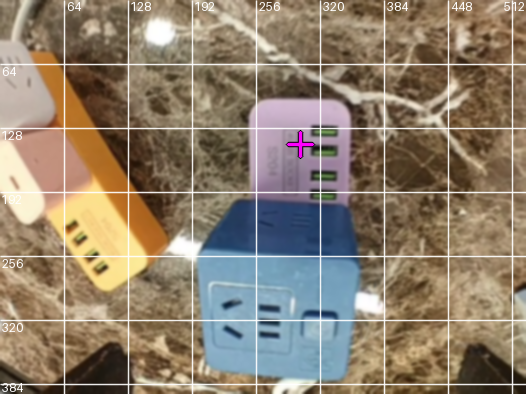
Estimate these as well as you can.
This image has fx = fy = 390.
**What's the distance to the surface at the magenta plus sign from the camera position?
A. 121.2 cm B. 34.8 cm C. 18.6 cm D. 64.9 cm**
C

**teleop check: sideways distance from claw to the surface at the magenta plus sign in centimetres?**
0.2 cm to the right.

